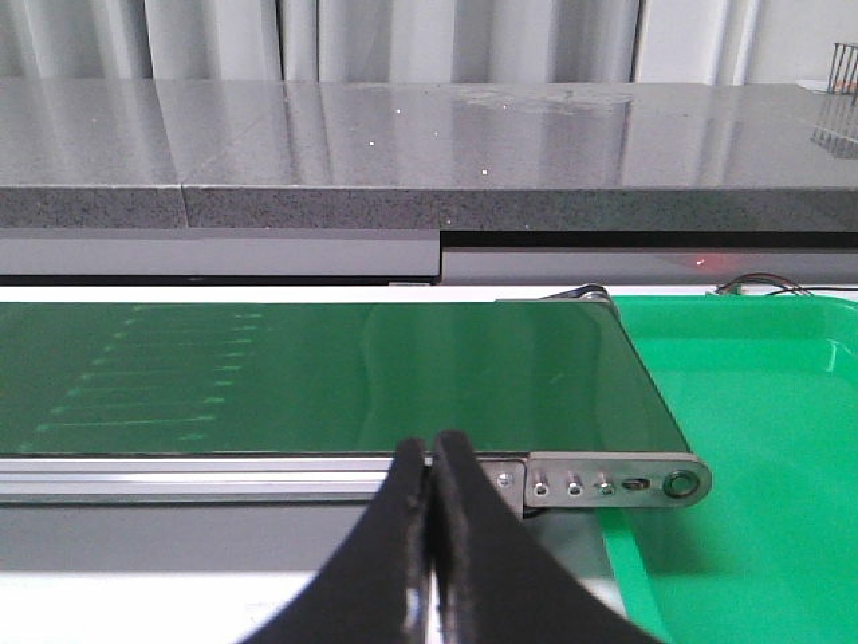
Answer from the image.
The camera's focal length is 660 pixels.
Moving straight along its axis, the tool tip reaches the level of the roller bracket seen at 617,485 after 14.9 cm.
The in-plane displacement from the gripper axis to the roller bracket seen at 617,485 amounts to 8.1 cm right and 10.5 cm down.
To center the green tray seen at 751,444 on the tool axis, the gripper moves 19.4 cm right and 15.0 cm down.
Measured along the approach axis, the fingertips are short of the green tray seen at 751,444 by 25.3 cm.
